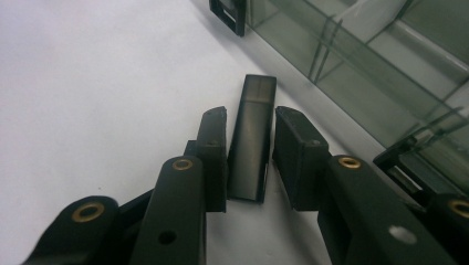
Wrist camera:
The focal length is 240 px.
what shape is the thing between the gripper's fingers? it's a long, thin rectangle.
The small dark rectangular block near (251, 149) — how wide is it in reality? Approx. 0.015 m
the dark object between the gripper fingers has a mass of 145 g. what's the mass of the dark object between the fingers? its mass is 145 g.
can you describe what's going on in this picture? a black gripper with two fingers is reaching down around a dark, narrow object on a white surface. off to the right there's something clear and glassy-looking with black parts at its corners.
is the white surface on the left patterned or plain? it looks plain, with no clear pattern on it.
